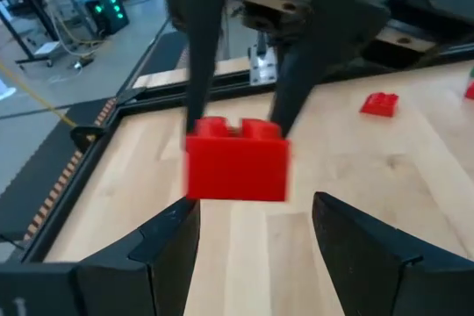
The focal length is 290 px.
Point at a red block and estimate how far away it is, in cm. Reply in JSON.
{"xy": [237, 167], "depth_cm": 9.7}
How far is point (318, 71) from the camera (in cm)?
13.1
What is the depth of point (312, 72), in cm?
13.1
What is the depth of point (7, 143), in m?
2.474
